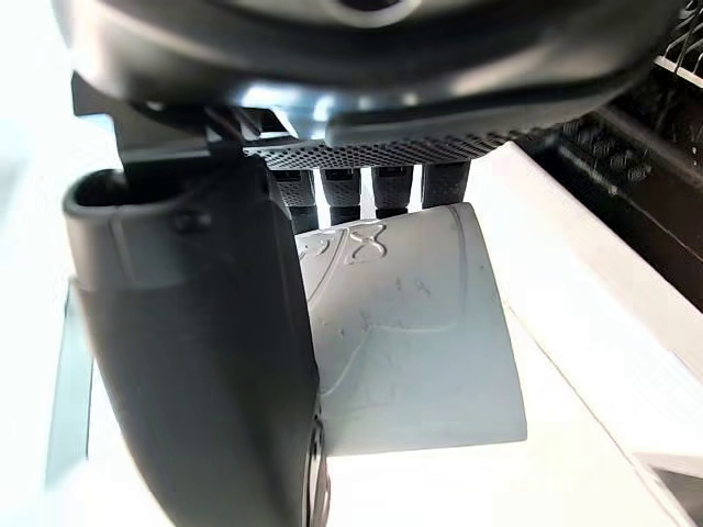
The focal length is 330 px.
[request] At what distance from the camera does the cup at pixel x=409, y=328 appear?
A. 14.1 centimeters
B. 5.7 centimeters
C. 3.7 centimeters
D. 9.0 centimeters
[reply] D
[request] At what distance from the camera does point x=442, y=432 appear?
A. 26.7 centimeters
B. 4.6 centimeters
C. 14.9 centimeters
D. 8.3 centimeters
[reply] D
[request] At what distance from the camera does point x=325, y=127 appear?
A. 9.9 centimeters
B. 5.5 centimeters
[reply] B
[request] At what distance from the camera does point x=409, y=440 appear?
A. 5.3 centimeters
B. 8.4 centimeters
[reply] B
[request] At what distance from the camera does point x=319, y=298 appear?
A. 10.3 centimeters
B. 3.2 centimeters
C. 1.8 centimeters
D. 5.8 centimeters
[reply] A
